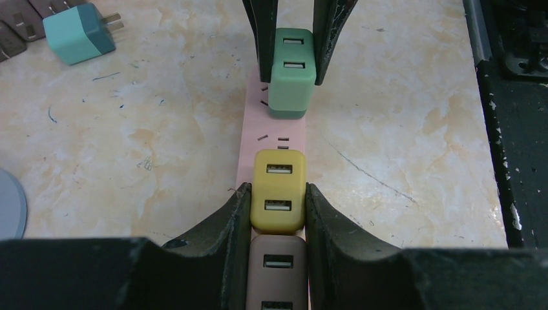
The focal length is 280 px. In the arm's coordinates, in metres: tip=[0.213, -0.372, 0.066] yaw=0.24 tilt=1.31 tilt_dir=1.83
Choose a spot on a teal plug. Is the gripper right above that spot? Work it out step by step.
Teal plug: at (77, 28)
Going straight down, the gripper lands at: (278, 191)
Error right in the picture ~ -0.175 m
Error up in the picture ~ 0.153 m
Picture right, in the arm's axes = (cos(yaw), sin(yaw)) = (cos(0.24), sin(0.24)) = (0.971, 0.238)
Picture up, in the arm's axes = (-sin(yaw), cos(yaw)) = (-0.238, 0.971)
Move = error right * picture right + error up * picture up = -0.175 * (0.971, 0.238) + 0.153 * (-0.238, 0.971) = (-0.206, 0.107) m
Goal = tip + move = (0.213, -0.372) + (-0.206, 0.107) = (0.007, -0.265) m
Distance to move = sqrt((-0.206)**2 + 0.107**2) = 0.232 m
Lined up (within 0.02 m)? 0.232 >= 0.02, so no
